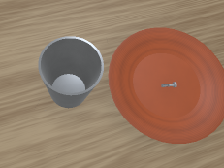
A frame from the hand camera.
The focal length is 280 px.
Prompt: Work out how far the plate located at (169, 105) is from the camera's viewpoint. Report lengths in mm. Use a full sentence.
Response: The plate located at (169, 105) appears at a camera distance of 458 mm.

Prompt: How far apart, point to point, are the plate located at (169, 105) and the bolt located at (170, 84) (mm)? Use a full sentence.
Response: Taking depth into account, the plate located at (169, 105) and the bolt located at (170, 84) are 33 mm apart.

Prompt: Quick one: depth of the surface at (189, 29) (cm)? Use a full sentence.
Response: The surface at (189, 29) appears at a camera distance of 52.8 cm.

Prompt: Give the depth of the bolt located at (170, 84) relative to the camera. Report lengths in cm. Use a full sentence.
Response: In camera coordinates, the bolt located at (170, 84) has a depth of 46.4 cm.

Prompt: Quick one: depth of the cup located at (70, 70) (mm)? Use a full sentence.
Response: The z-distance from the camera to the cup located at (70, 70) is 438 mm.

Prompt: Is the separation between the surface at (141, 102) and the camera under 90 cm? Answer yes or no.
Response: yes

